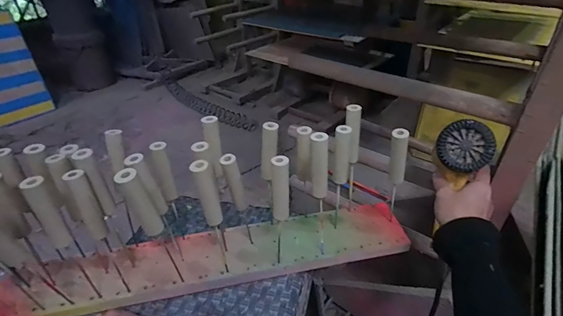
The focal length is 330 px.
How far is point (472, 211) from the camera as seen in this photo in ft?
1.288

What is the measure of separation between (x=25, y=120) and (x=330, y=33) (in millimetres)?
2201

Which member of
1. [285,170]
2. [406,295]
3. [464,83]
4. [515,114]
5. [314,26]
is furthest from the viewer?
[314,26]

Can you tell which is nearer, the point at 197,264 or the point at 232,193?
the point at 232,193

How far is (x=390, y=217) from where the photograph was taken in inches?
19.42

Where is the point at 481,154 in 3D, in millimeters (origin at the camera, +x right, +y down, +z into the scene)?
(260, -5, 416)

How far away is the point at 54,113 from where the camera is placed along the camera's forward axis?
2.467 m

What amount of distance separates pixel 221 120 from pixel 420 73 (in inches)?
41.38

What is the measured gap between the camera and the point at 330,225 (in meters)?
0.493

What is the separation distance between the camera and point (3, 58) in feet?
7.257

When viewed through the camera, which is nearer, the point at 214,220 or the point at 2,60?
the point at 214,220

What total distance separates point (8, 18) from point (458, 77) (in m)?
2.691

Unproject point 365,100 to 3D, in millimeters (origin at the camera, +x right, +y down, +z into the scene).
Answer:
(458, -312, 1769)

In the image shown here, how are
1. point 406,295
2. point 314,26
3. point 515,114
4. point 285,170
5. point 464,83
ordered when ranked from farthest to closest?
point 314,26 > point 464,83 > point 406,295 > point 515,114 > point 285,170

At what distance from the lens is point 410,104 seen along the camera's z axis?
54.75 inches

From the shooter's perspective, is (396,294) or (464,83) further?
(464,83)

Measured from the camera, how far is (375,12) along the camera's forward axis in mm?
1694

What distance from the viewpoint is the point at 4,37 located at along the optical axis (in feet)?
7.104

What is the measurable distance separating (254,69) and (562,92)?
2.609 m

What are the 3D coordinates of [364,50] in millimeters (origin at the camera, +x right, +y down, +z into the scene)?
(420, -540, 1633)

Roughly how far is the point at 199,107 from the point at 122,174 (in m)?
1.835

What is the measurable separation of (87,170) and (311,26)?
1.934 meters

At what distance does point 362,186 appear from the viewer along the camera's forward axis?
1297 mm
